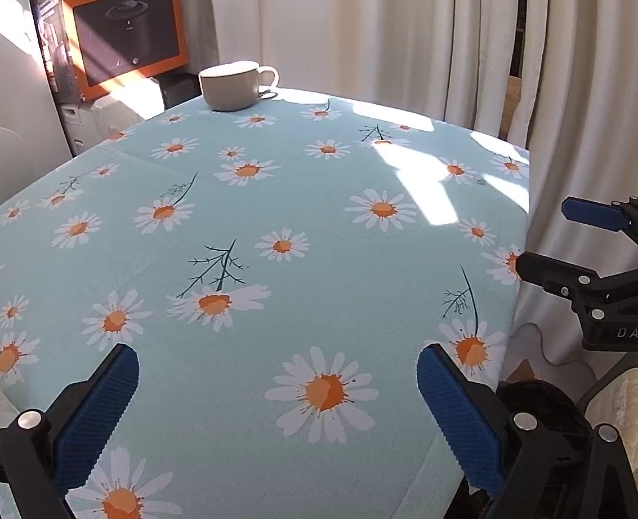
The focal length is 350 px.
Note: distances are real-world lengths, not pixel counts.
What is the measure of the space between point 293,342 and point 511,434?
6.24 inches

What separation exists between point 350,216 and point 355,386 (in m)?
0.16

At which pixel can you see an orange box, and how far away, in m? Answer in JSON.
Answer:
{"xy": [120, 13], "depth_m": 0.721}

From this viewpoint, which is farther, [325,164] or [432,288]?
[325,164]

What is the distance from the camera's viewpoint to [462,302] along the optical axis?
237 millimetres

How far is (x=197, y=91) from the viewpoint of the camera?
3.969 feet

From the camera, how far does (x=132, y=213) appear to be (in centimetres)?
31.2

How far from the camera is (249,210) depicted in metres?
0.32

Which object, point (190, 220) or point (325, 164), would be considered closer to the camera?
point (190, 220)

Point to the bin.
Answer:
(536, 407)

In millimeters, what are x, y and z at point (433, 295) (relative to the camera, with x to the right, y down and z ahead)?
(83, 26, 242)

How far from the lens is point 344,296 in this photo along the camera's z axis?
24.2 cm

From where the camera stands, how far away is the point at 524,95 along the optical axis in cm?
62.7

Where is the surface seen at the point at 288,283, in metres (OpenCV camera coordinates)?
(-0.022, 0.017, 0.249)

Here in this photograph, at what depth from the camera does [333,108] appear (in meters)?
0.52

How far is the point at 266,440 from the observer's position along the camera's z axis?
0.17 m

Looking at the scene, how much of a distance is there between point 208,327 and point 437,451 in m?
0.16

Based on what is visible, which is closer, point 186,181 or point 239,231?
point 239,231

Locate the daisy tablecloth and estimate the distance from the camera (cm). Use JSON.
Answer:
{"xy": [306, 233], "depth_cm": 29.1}

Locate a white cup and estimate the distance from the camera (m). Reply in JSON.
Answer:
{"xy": [234, 84], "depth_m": 0.486}

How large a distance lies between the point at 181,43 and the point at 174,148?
2.849 ft
